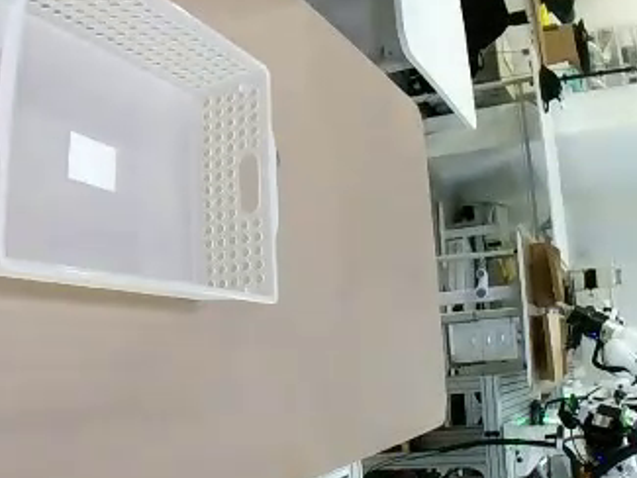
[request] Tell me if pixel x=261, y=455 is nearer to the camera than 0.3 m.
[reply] No
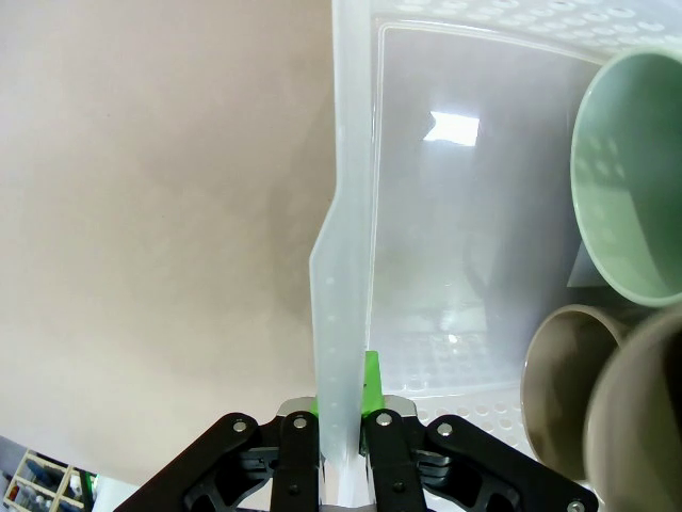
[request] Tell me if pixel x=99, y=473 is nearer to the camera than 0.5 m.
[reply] Yes
